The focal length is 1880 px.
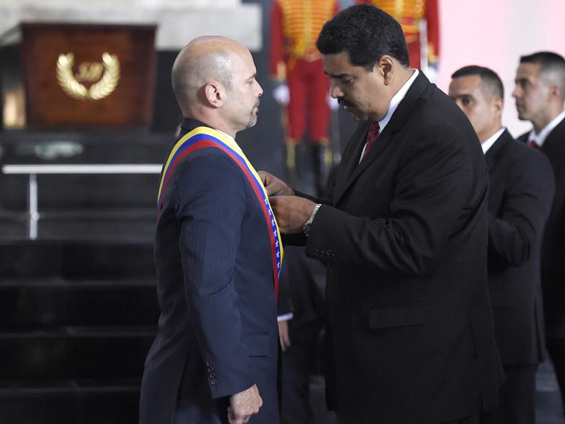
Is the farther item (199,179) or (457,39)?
(457,39)

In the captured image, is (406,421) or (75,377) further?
(75,377)

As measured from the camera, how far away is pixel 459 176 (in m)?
4.39

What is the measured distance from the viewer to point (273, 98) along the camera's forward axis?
51.2 ft

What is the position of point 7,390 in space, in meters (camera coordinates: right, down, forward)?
(-1.18, 0.77, 8.06)

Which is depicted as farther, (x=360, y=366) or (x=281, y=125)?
(x=281, y=125)

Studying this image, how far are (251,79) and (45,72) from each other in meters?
8.94

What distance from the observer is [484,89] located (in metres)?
6.41

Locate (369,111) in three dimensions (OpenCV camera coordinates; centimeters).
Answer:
(21, -25, 460)

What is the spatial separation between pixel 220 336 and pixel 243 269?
0.24 meters

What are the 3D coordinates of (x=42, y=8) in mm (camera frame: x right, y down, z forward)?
(-1921, -1626, 14996)

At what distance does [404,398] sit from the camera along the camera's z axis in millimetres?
4546

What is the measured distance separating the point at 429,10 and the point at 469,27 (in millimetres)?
3069

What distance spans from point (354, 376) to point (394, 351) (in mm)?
187

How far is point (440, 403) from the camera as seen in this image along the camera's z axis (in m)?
4.54

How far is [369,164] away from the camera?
4.59 meters

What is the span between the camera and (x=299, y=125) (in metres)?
13.9

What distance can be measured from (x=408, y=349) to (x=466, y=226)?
1.10ft

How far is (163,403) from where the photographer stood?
13.9 feet

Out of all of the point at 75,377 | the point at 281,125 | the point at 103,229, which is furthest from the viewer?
the point at 281,125

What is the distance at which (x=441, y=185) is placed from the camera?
14.2 ft

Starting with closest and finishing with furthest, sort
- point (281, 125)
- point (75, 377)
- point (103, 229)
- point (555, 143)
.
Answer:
point (555, 143) < point (75, 377) < point (103, 229) < point (281, 125)

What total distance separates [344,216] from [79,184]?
8542mm
